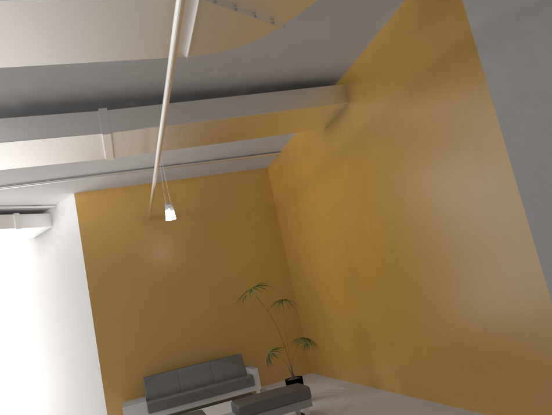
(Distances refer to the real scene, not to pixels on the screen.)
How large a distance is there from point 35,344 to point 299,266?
635cm

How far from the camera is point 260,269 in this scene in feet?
35.8

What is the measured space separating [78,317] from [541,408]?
8481 mm

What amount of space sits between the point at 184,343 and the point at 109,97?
549cm

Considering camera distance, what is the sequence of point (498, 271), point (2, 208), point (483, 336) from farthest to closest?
point (2, 208), point (483, 336), point (498, 271)

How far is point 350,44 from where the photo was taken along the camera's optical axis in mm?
6420

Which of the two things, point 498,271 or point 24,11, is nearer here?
point 24,11

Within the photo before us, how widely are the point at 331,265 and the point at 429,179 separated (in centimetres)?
343

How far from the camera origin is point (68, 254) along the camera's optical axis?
10.5m

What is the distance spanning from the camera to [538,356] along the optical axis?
179 inches

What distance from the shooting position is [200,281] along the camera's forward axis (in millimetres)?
10525

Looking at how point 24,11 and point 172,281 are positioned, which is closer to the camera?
point 24,11

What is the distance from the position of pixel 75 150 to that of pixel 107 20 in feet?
9.34

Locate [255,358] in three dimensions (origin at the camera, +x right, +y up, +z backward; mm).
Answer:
(-412, -3066, -10458)

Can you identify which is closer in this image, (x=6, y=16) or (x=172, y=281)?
(x=6, y=16)

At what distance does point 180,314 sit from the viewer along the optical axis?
1027 centimetres

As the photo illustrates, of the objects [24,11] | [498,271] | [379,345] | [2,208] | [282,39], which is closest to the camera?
[24,11]

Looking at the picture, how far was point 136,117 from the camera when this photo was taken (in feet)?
21.1

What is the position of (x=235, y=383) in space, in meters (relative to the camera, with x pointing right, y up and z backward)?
(-0.72, -3.14, -9.20)

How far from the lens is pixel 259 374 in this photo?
34.1 feet

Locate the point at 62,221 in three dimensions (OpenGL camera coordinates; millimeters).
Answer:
(-4389, -293, -10643)

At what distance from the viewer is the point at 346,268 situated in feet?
26.9

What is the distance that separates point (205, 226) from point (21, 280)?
16.1 ft
